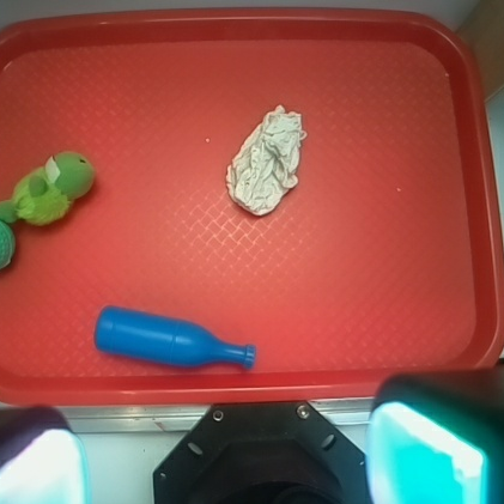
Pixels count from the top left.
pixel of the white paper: <268, 161>
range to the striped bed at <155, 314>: striped bed not visible
